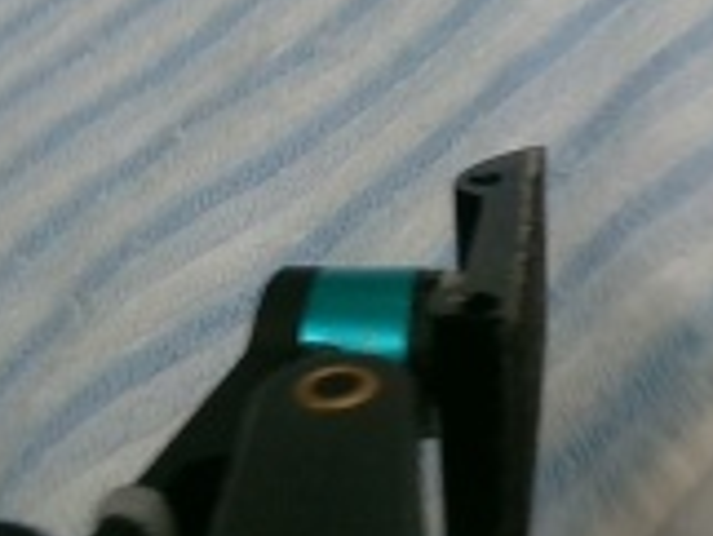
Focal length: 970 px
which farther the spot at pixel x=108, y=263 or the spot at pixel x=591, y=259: The spot at pixel x=108, y=263
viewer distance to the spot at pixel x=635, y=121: 0.145 metres
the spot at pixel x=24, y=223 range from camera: 0.174 metres
